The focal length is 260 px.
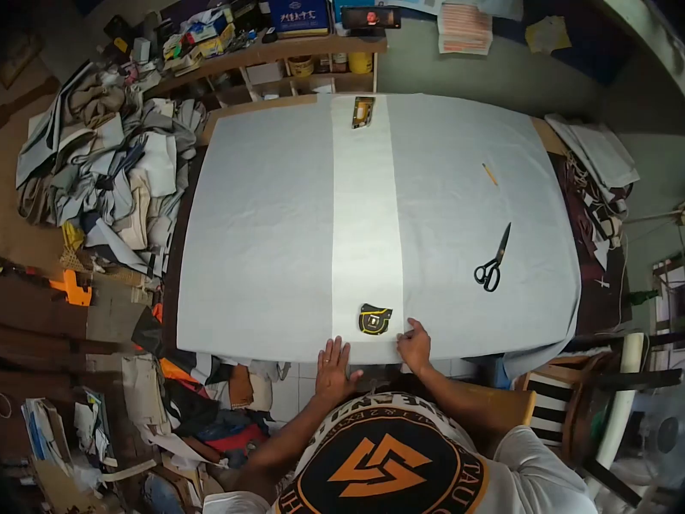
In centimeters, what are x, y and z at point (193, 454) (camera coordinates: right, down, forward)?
(-76.3, 98.6, 88.4)

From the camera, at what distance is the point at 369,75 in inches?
34.45

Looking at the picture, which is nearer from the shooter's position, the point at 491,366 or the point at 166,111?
the point at 166,111

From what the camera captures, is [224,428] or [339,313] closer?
[339,313]

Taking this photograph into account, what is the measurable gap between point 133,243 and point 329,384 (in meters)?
0.76

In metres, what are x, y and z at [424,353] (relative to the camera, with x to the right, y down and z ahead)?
(0.192, 0.224, 0.562)

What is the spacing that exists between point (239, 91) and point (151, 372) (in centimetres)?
135.3

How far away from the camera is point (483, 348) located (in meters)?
0.67

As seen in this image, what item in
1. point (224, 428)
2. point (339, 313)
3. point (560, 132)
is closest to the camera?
point (339, 313)

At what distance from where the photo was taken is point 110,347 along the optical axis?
823 millimetres

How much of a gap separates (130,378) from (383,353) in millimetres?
1195

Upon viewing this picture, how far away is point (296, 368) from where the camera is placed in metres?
1.42

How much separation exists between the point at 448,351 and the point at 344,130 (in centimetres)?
81.3

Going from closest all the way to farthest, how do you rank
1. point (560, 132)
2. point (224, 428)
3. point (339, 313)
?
point (339, 313), point (560, 132), point (224, 428)

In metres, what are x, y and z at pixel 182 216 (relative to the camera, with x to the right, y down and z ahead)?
(-0.589, -0.154, 0.831)

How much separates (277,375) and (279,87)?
4.935 ft

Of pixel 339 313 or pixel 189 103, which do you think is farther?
pixel 189 103

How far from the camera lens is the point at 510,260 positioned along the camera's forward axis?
2.320 feet

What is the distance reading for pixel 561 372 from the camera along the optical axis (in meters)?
0.65

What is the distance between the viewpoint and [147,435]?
2.686ft

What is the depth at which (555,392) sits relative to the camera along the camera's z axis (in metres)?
0.62

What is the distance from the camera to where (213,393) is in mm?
1065

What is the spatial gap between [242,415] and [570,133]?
228.1 centimetres
